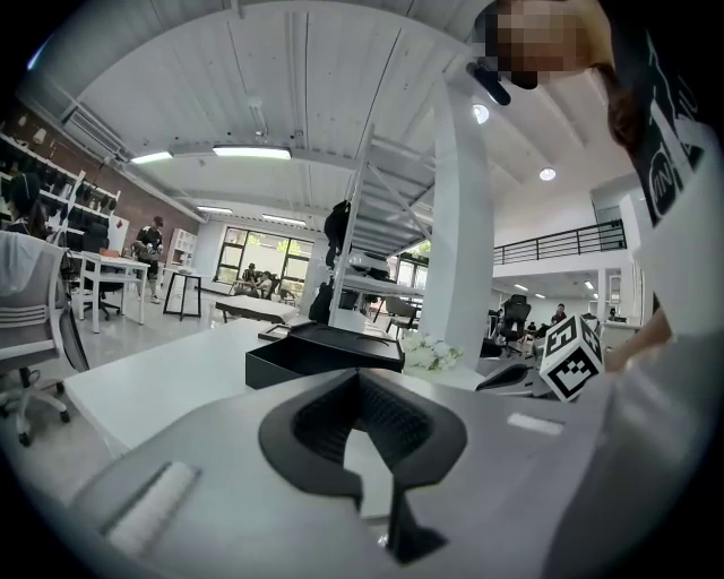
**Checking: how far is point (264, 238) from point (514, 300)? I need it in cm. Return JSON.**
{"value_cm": 610}

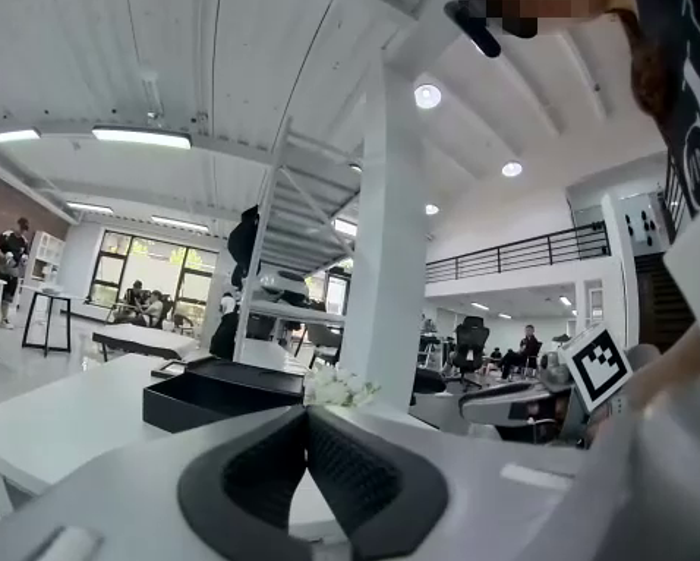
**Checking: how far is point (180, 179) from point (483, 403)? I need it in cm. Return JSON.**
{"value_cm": 431}

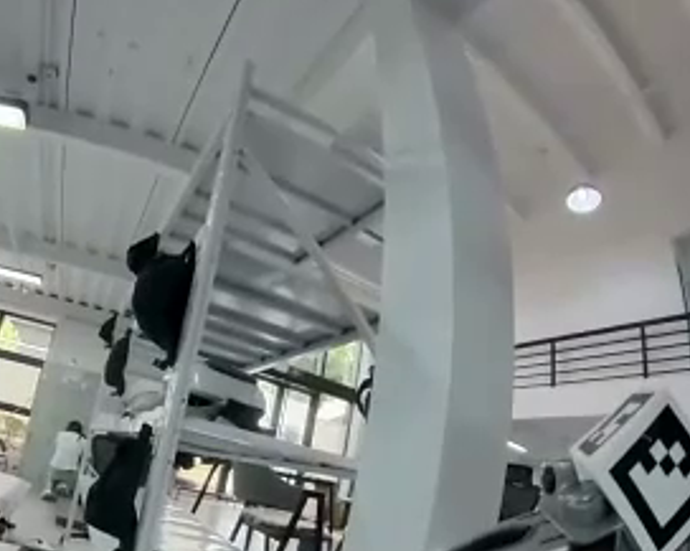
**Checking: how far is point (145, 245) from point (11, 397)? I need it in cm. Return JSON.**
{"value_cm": 319}

